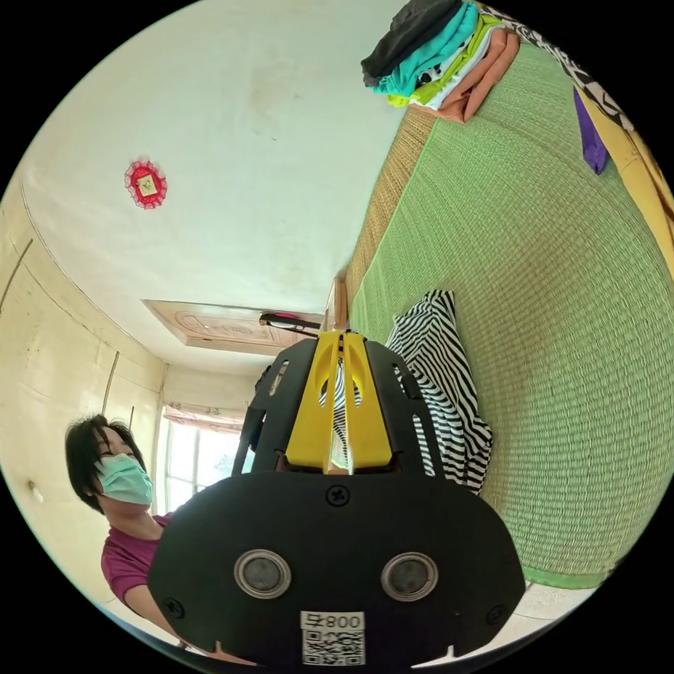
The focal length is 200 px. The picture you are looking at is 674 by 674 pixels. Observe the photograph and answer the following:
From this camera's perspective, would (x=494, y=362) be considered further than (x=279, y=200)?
No

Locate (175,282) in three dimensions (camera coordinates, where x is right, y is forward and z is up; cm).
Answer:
(-131.5, 129.9, 45.0)

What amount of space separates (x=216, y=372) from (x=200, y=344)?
1.146 metres

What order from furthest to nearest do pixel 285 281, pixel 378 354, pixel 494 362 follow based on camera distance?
pixel 285 281, pixel 494 362, pixel 378 354

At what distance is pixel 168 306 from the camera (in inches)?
64.36

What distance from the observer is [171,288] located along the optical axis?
1.368 metres

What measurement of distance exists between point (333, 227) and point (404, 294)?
26.33 inches

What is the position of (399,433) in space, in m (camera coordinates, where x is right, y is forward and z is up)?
(0.022, 0.065, -0.034)

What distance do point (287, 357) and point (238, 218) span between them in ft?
3.662

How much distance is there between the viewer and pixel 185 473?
275.6 cm

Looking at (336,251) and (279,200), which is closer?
(279,200)

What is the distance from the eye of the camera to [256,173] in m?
0.667

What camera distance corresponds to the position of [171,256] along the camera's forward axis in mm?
1055

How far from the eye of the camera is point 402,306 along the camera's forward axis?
0.495 metres

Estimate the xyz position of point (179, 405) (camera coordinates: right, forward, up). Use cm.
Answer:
(-296.1, 298.6, -128.3)

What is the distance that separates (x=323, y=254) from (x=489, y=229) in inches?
39.53

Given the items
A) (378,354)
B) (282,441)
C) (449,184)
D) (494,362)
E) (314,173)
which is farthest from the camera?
(314,173)

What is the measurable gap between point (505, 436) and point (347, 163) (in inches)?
37.67

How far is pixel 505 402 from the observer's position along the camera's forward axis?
184 millimetres

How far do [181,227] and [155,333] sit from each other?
2.081 m

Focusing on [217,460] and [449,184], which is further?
[217,460]

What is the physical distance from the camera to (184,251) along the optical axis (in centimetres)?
103.7

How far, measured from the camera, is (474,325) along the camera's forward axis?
256mm
